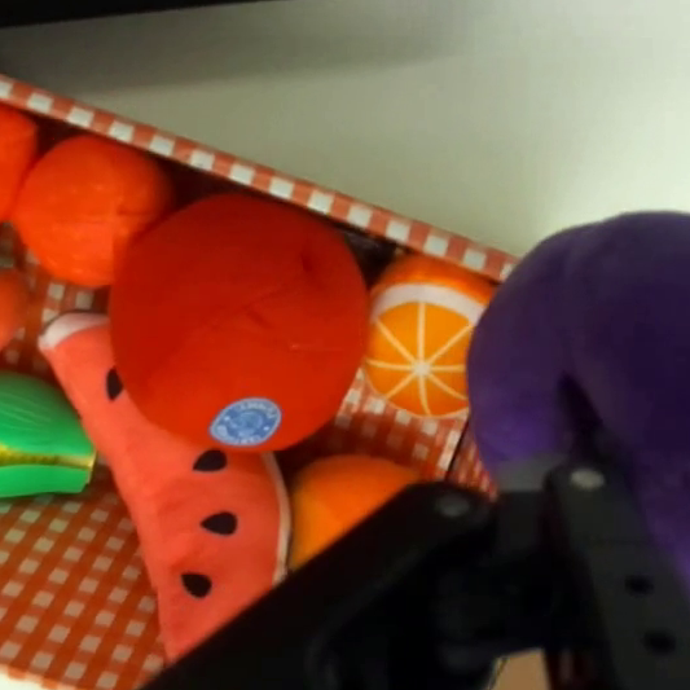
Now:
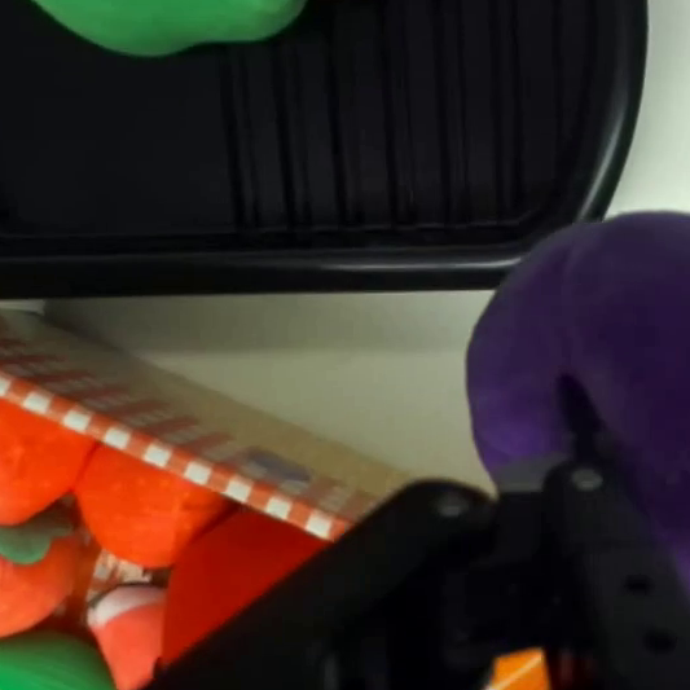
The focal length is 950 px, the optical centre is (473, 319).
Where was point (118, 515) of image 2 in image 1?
[55, 226]
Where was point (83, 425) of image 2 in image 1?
[9, 97]
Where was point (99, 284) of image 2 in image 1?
[11, 9]
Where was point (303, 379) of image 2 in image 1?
[226, 108]
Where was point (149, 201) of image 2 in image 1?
out of view
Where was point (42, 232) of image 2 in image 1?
out of view
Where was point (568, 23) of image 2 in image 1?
out of view
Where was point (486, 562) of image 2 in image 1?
on the gripper
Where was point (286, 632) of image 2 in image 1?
on the gripper
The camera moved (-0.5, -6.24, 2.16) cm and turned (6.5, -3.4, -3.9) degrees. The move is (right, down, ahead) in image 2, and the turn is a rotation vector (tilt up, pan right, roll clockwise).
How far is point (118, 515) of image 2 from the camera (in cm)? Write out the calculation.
In image 1: (55, 226)
Lens distortion: small
Without the rotation = (55, 226) rotated by (-6.5, 3.4, 3.9) degrees = (126, 309)
Shift in y = 309 - 515 = -206 px
Pixels from centre = 309 - 319 = -10 px
Depth = (focal length * move down - pixels from centre * move ahead) / shift = (950 * (-6.24) - (-10) * 2.16) / (-206) = (-5928 - (-21.6)) / (-206) = -5906.4 / (-206) = 28.7 cm
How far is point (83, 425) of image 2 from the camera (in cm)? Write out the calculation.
In image 1: (9, 97)
Lens distortion: small
Without the rotation = (9, 97) rotated by (-6.5, 3.4, 3.9) degrees = (97, 185)
Shift in y = 185 - 425 = -240 px
Pixels from centre = 185 - 319 = -134 px
Depth = (focal length * move down - pixels from centre * move ahead) / shift = (950 * (-6.24) - (-134) * 2.16) / (-240) = (-5928 - (-289.44)) / (-240) = -5638.56 / (-240) = 23.5 cm
